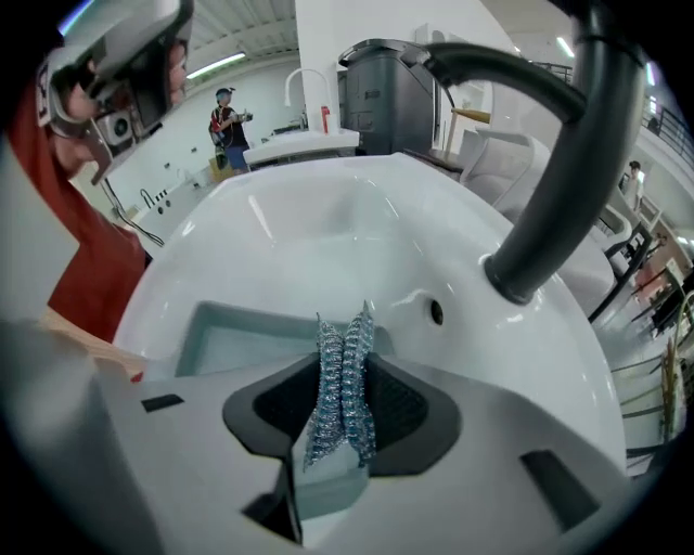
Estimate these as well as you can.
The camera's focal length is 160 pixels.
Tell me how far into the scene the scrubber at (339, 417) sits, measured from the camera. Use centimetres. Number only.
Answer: 8
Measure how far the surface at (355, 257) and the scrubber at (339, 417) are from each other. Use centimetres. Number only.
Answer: 21
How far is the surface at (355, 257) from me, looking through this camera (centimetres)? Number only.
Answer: 26
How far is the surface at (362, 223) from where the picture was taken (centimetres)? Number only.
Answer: 27
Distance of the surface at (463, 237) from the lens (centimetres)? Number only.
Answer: 12
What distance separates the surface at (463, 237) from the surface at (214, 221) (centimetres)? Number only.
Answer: 31
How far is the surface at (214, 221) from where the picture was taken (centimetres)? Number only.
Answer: 20
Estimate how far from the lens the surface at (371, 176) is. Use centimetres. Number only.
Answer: 24
